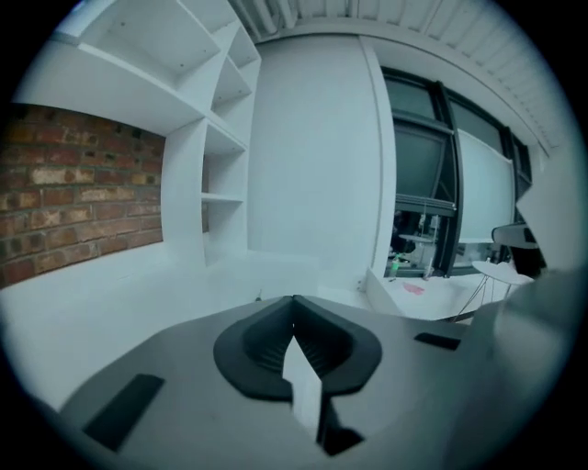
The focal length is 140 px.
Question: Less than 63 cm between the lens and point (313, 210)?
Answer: no

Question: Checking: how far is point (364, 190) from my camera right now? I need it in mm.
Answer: 793 mm

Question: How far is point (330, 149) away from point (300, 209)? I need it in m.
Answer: 0.436 m

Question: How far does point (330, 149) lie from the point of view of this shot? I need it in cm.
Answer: 78.8 cm

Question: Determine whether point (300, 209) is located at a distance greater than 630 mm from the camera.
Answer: yes

